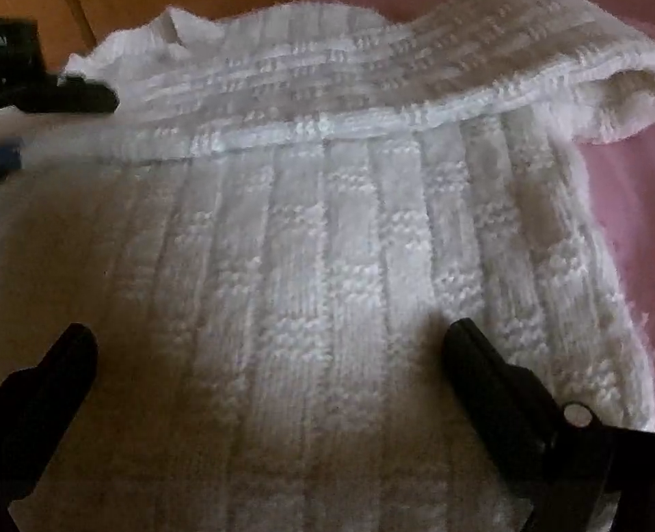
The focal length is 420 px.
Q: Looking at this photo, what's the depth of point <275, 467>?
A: 9.3 cm.
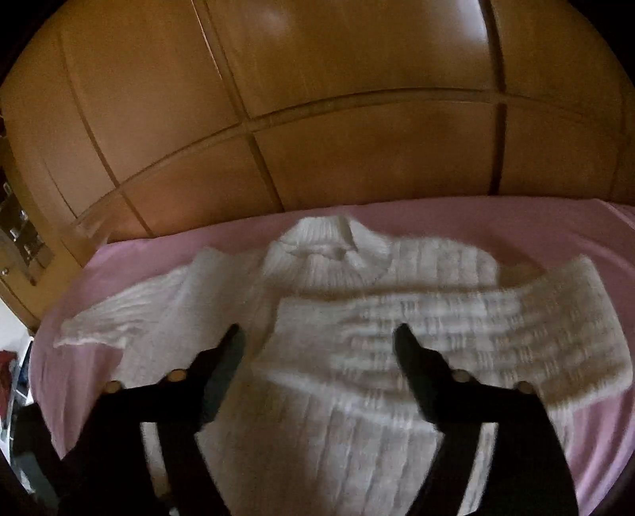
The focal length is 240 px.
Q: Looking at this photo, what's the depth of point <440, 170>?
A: 33.6 cm.
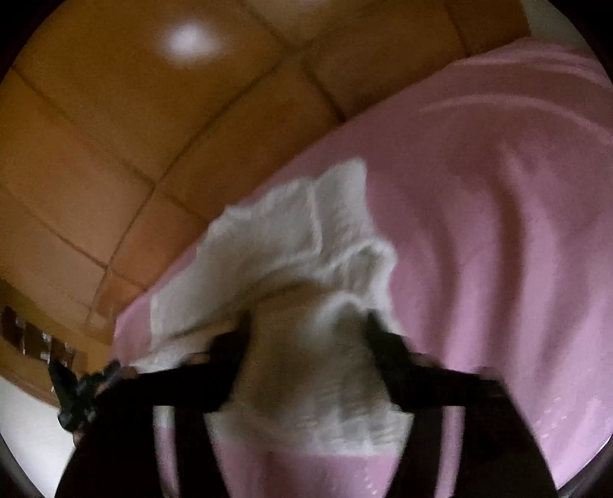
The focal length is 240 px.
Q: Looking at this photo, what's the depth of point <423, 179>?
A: 21.2 cm.
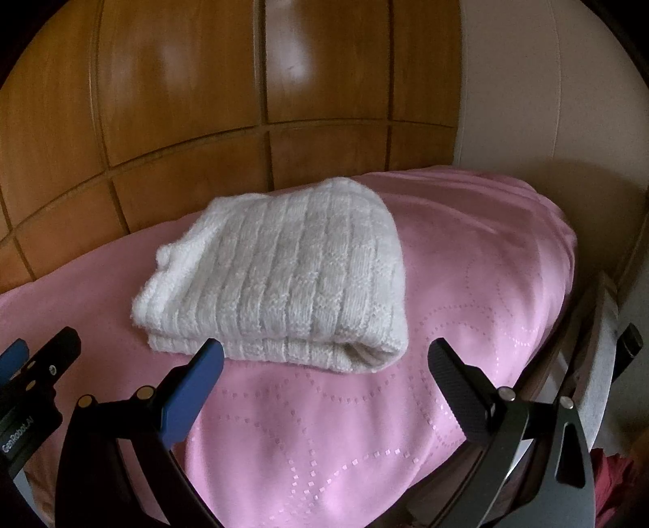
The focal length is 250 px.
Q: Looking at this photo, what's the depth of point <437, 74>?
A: 49.7 cm.
